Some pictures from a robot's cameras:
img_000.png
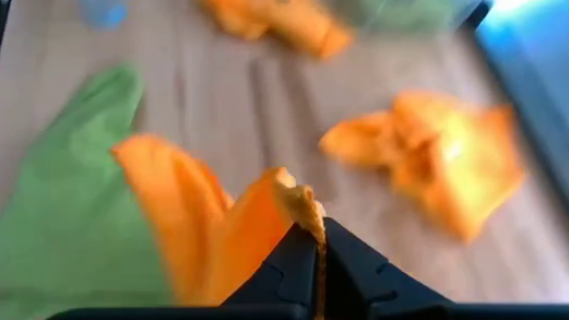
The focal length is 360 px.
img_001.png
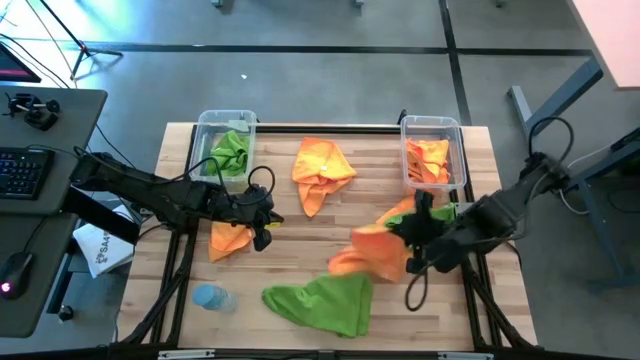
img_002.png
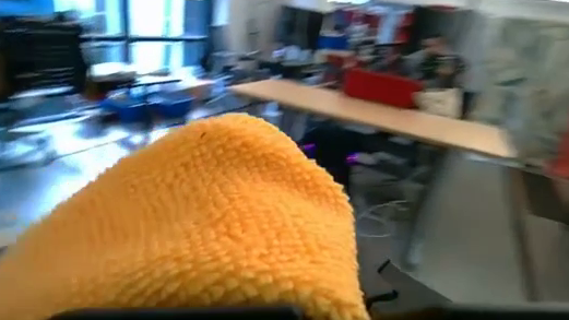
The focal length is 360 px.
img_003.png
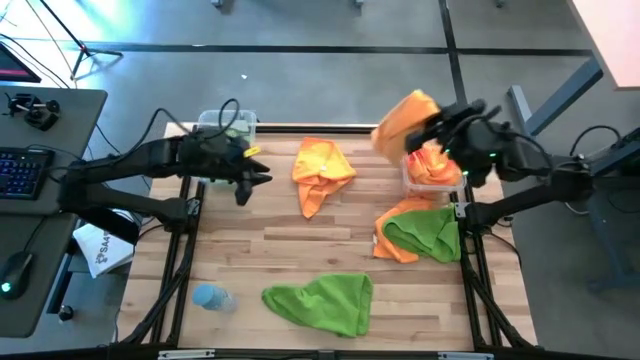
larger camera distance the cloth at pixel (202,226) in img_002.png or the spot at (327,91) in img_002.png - The spot at (327,91) in img_002.png
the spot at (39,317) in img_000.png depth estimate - 31.9 cm
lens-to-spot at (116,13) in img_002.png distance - 425.1 cm
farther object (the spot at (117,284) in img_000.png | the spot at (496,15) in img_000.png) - The spot at (496,15) in img_000.png
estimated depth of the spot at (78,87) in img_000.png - 45.2 cm
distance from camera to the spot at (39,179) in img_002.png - 275.2 cm
